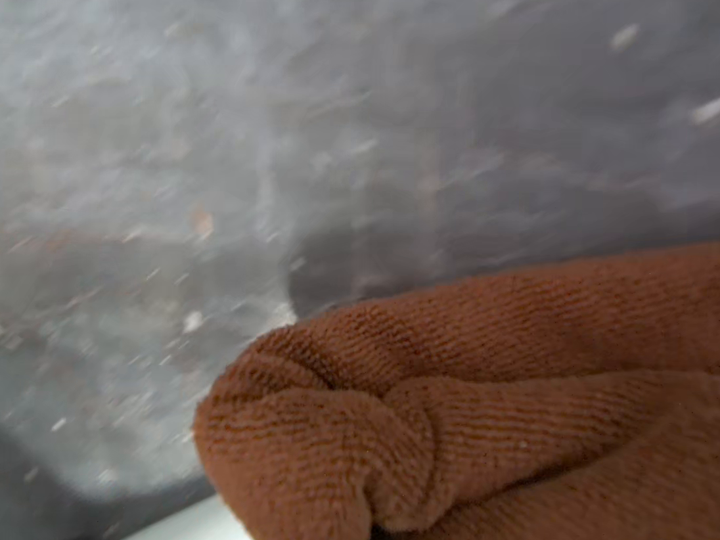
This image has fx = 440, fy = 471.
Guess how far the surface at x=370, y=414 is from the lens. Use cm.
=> It's roughly 7.9 centimetres from the lens.
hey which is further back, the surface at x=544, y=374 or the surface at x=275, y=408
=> The surface at x=544, y=374 lies farther out.
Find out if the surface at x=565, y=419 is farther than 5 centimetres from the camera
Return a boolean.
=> true
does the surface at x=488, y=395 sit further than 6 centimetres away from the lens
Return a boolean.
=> true
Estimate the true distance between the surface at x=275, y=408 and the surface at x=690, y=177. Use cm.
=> Roughly 8.4 centimetres in a straight line.
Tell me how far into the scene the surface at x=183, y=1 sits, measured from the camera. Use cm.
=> Roughly 8.7 centimetres from the viewpoint.
